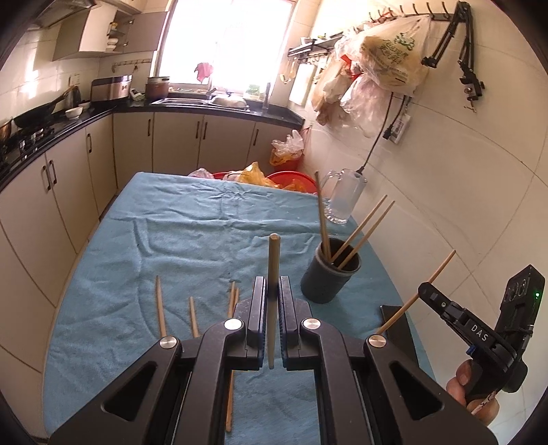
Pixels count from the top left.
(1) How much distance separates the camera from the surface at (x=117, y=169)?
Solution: 1.317 meters.
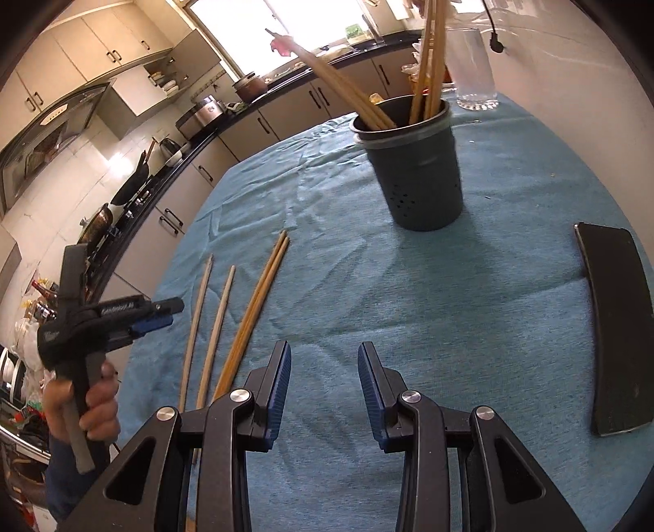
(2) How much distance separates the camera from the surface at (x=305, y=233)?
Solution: 0.281 meters.
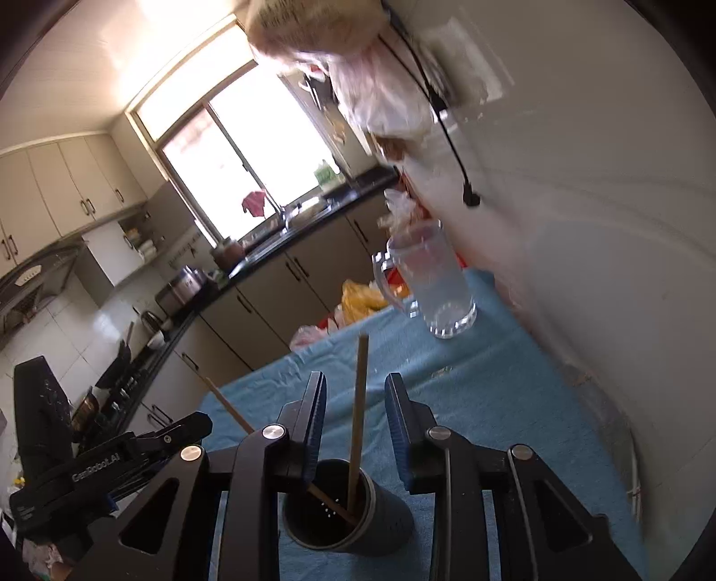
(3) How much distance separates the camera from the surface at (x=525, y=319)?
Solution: 0.578 meters.
